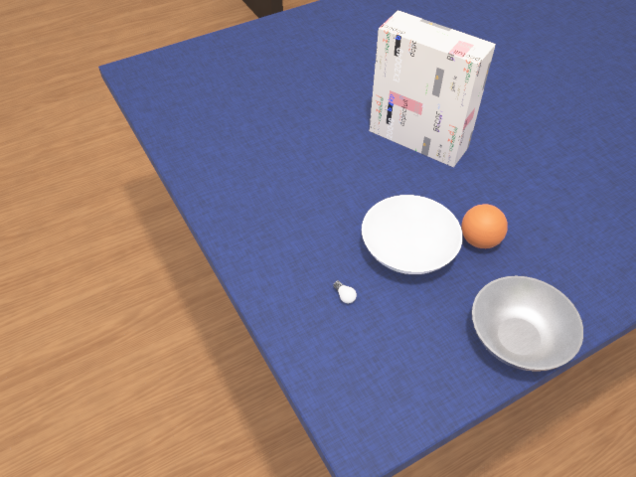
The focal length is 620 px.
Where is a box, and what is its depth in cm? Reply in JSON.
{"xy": [428, 85], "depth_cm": 96.7}
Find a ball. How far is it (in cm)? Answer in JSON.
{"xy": [484, 226], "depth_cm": 89.2}
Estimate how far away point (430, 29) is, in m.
0.947
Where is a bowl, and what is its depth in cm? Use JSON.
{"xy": [411, 234], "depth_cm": 95.2}
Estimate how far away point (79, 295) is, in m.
1.624
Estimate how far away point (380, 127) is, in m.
1.088
